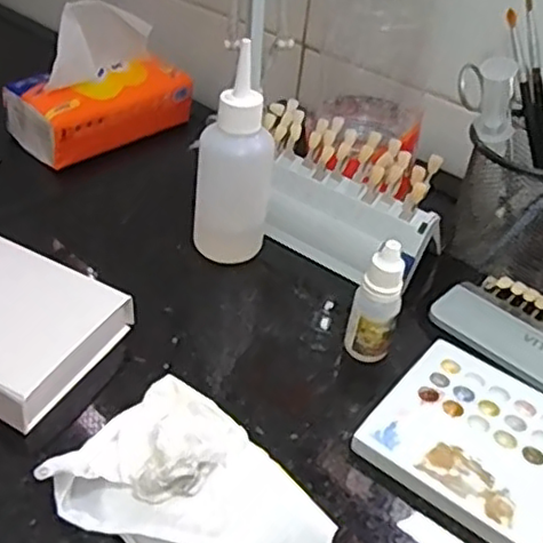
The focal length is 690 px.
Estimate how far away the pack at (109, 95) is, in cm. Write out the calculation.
Edges: (11, 136), (183, 71)
Real size ≈ 19.1 cm
Size in pixels = √((183 − 11)² + (136 − 71)²) = 184 px
Depth = focal length × real size / size in pixels = 690 × 19.1 / 184 = 71.6 cm
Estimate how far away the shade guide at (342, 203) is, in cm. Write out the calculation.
Edges: (340, 118), (341, 276)
Real size ≈ 10.6 cm
Size in pixels = √((341 − 340)² + (276 − 118)²) = 158 px
Depth = focal length × real size / size in pixels = 690 × 10.6 / 158 = 46.3 cm
